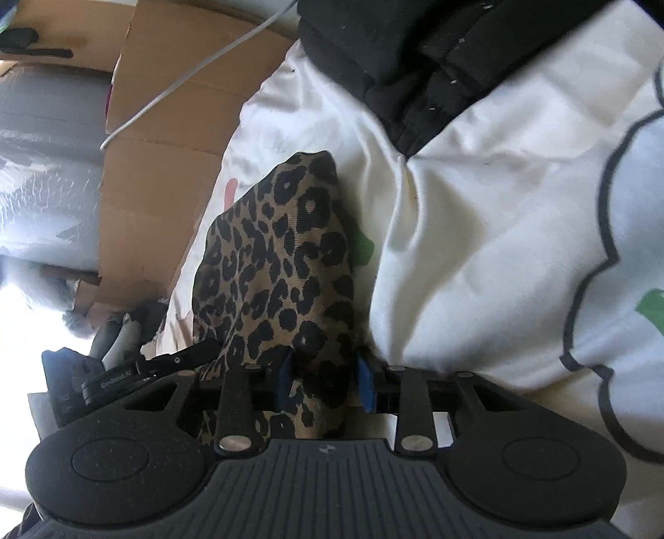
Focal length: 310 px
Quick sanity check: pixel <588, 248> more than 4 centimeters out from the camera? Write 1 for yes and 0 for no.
1
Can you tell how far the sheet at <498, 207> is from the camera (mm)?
Its depth is about 100 millimeters.
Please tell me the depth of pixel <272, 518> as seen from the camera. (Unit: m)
Roughly 0.04 meters.
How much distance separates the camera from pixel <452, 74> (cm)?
10 centimeters from the camera.
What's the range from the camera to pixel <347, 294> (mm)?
Around 130 millimeters.
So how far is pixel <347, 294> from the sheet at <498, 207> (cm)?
They're about 7 centimeters apart.
